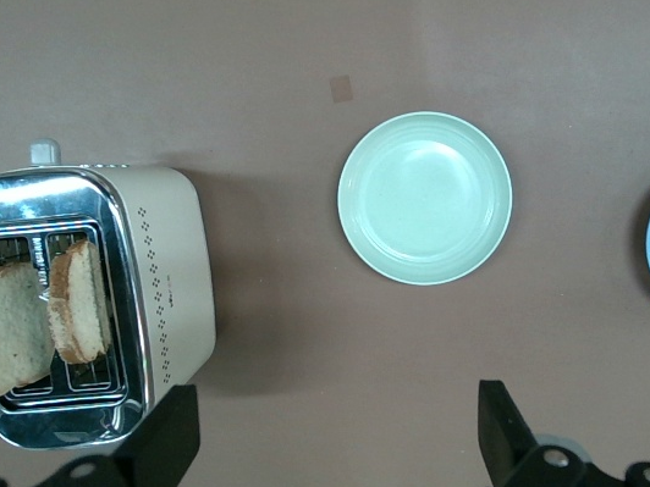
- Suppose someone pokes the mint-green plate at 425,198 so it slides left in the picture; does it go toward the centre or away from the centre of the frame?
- Toward the centre
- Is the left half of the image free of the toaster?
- No
